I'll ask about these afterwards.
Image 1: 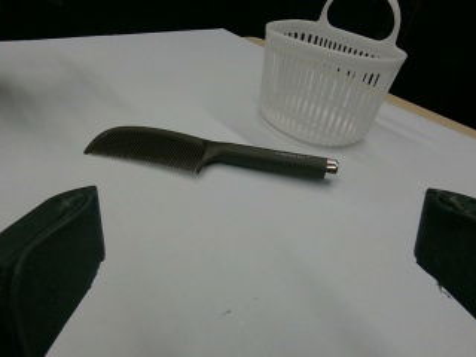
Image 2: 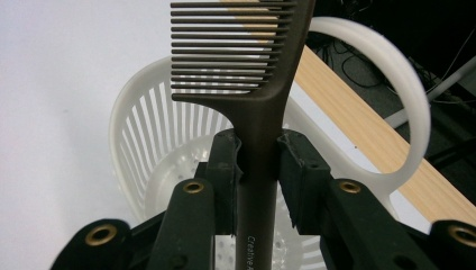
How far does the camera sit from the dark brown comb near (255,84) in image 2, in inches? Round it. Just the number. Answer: 3
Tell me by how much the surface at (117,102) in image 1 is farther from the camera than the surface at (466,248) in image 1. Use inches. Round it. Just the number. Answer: 12
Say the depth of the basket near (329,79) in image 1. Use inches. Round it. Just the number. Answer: 11
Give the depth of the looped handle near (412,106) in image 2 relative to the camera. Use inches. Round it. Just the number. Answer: 3
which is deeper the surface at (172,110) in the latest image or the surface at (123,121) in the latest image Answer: surface at (172,110) in the latest image
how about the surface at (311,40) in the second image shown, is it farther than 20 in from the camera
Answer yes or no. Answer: yes
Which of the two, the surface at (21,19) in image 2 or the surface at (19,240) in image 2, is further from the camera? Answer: surface at (21,19) in image 2
